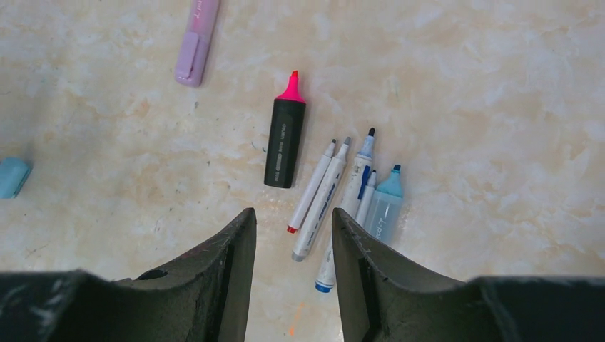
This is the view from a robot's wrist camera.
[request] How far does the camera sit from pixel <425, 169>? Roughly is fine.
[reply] Estimated at 0.25 meters.
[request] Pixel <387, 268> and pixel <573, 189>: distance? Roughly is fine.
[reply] Somewhere around 0.24 meters.
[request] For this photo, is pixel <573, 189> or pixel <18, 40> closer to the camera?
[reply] Pixel <573, 189>.
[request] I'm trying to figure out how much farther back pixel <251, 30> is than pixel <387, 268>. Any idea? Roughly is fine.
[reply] That's about 0.20 meters.
